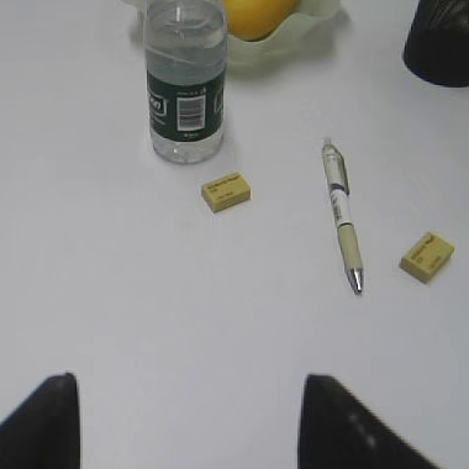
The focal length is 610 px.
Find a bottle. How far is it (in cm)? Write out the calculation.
Position in the image: (186, 17)
Endpoints: (147, 72), (224, 72)
Size in the image = 224 - 147 = 77 px
Actual size: about 5.4 cm
Depth = focal length * actual size / size in the image = 610 * 5.4 / 77 = 42.8 cm
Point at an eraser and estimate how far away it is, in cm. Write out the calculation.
Position in the image: (430, 253)
Endpoints: (411, 274), (442, 240)
Size in the image = sqrt((442 - 411)^2 + (274 - 240)^2) = 46 px
Actual size: about 3.3 cm
Depth = focal length * actual size / size in the image = 610 * 3.3 / 46 = 43.8 cm
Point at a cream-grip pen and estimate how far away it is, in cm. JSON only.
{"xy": [331, 157], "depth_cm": 47.4}
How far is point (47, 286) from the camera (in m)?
0.415
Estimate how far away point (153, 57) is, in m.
0.418
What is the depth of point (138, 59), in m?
0.573
